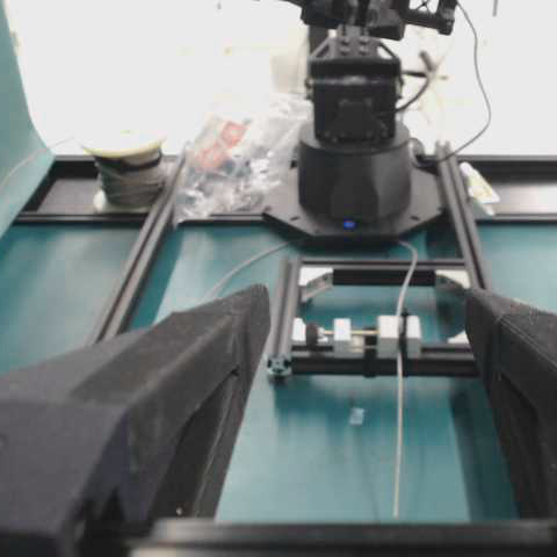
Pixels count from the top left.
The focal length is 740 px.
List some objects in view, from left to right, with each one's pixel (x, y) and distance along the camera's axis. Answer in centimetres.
1. wire spool: [130, 166], 84.6 cm
2. clear plastic bag: [230, 166], 90.6 cm
3. black aluminum frame: [286, 357], 57.0 cm

